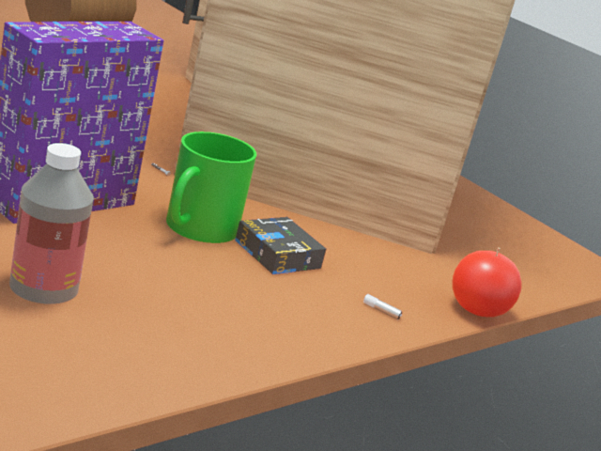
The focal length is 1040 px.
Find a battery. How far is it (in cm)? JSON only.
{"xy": [382, 306], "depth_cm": 114.0}
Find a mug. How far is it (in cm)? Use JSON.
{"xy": [210, 187], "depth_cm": 117.1}
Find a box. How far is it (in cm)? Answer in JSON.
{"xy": [280, 244], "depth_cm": 117.6}
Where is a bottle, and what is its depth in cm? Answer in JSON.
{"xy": [52, 230], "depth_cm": 96.9}
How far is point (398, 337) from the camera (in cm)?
110.2
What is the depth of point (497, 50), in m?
1.211
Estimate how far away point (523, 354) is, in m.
2.431
